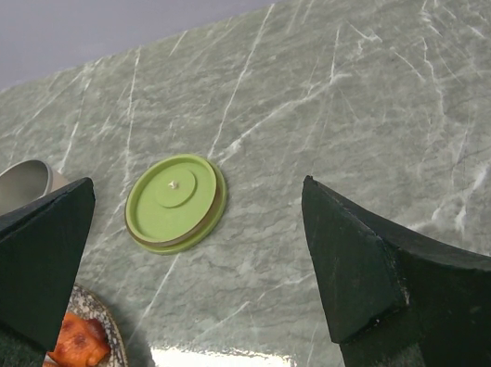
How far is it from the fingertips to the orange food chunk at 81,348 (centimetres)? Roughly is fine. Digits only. 23
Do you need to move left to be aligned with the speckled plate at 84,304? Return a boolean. True
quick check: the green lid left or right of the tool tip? left
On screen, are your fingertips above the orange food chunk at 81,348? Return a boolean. True
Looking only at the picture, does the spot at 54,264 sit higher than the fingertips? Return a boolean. False
